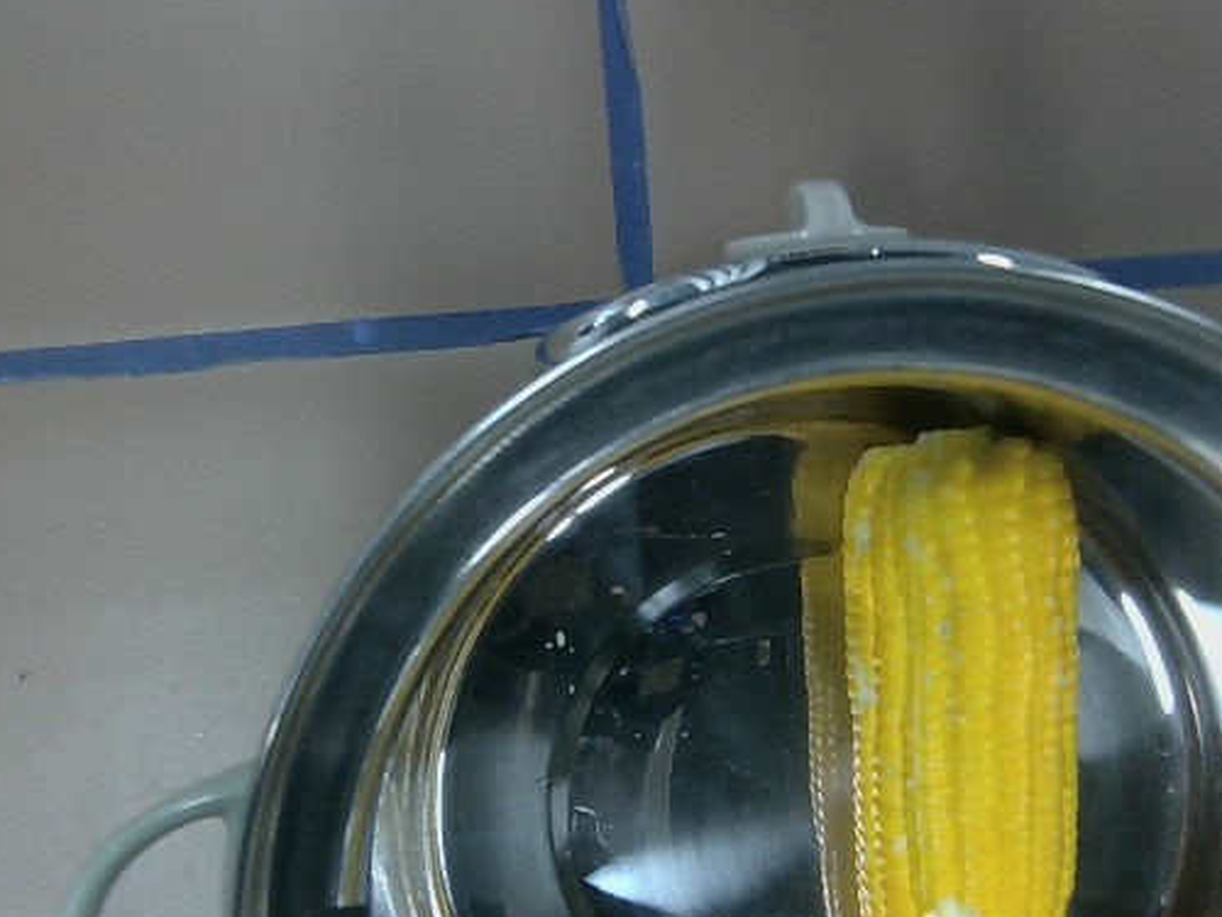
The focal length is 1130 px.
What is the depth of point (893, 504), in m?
0.262
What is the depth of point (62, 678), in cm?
33.4
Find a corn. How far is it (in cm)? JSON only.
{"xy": [959, 519], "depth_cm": 25.3}
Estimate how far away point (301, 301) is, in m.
0.331
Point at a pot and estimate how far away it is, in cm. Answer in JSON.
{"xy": [534, 761], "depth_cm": 29.5}
